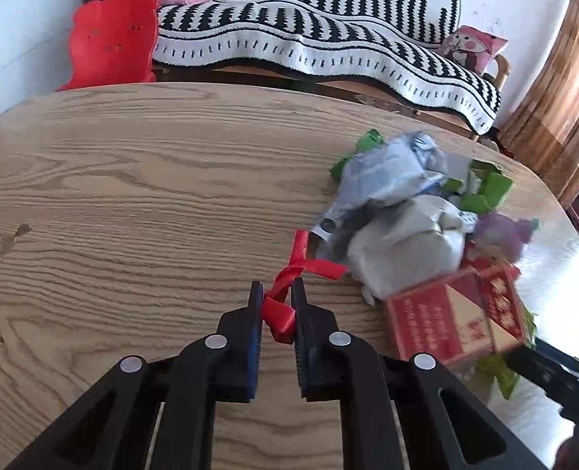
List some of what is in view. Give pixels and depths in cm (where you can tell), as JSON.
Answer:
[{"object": "round wooden table", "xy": [94, 208], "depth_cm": 18.2}, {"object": "red ribbon", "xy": [279, 315], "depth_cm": 10.0}, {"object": "black-and-white striped blanket", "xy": [317, 38], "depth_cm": 71.1}, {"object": "red carton", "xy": [451, 319], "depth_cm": 14.0}, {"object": "crumpled white bag", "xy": [402, 243], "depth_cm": 15.5}, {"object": "white cabinet", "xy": [14, 43]}]

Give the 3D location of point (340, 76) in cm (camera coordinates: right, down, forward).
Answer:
(18.0, -53.0, 80.3)

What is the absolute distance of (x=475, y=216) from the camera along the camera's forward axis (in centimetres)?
19.1

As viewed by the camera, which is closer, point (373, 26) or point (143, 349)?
point (143, 349)

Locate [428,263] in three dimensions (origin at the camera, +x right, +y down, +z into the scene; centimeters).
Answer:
(8.5, 1.8, 15.2)

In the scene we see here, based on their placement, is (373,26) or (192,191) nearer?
(192,191)

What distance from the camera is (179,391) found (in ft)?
0.18

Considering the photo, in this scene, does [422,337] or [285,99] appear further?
[285,99]

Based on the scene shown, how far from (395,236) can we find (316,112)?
0.24 meters

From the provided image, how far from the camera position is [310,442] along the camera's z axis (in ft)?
0.40

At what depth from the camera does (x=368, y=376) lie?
0.06 metres

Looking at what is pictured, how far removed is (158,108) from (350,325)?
31.1cm

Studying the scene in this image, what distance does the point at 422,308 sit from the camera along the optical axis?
0.15 metres

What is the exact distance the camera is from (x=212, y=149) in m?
0.25

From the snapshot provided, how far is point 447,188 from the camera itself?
193 millimetres

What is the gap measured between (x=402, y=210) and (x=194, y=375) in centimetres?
14.9

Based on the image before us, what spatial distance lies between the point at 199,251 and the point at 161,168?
0.315 feet

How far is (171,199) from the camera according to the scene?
0.666 feet
